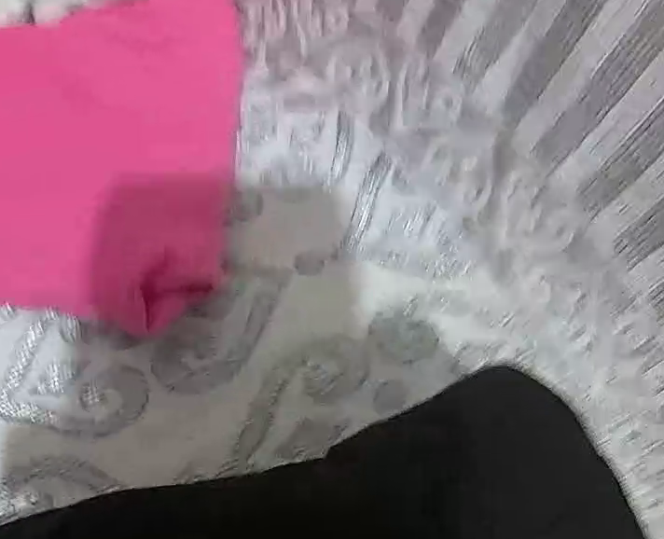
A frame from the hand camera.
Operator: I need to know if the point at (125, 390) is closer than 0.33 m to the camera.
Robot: yes
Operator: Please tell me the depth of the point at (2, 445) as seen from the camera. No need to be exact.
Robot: Somewhere near 0.17 m.
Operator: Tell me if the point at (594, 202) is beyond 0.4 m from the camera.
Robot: no
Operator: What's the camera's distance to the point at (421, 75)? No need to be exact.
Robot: 0.21 m.
